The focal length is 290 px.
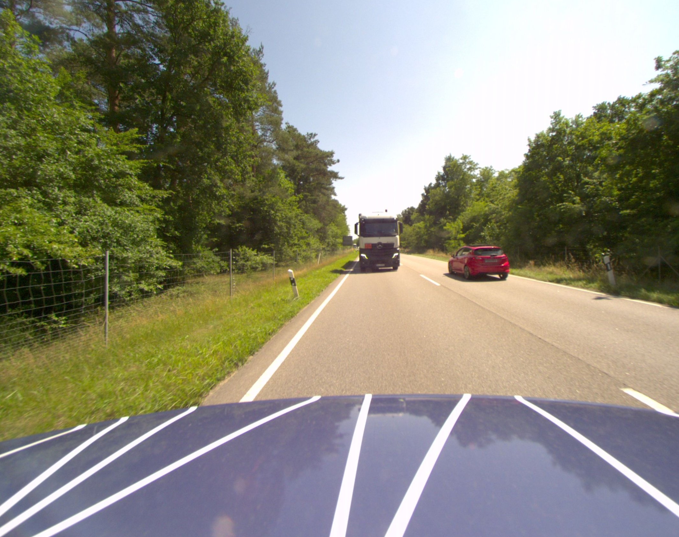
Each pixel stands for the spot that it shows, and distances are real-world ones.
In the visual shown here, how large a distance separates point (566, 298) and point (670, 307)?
2.10 m

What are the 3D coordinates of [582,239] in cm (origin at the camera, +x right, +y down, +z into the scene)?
(1544, -182, 1689)

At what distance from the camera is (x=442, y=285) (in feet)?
37.5

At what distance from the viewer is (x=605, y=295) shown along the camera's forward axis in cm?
783

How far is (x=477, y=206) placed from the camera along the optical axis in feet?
141

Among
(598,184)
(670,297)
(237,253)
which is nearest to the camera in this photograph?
(670,297)

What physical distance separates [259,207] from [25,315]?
1673 cm

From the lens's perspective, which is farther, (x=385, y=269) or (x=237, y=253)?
(x=237, y=253)

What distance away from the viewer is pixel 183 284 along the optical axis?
17.4 meters

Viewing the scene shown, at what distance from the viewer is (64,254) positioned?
263 inches

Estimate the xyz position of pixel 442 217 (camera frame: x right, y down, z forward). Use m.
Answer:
(21.65, -10.55, 58.21)

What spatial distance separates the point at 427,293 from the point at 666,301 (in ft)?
19.7

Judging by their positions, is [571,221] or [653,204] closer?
[653,204]

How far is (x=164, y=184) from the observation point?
16253 millimetres

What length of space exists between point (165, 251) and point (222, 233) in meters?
11.1

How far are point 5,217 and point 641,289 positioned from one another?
17826 millimetres

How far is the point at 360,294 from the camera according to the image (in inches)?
406

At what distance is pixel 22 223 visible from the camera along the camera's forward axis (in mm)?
6647

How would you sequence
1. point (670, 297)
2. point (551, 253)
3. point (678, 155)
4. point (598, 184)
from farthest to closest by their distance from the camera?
point (551, 253) > point (598, 184) > point (678, 155) > point (670, 297)

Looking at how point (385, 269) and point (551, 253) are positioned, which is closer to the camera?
point (385, 269)

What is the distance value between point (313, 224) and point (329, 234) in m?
14.0

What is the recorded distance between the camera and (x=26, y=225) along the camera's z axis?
668 centimetres

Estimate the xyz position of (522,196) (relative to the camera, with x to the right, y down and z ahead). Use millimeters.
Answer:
(13855, -5382, 20416)
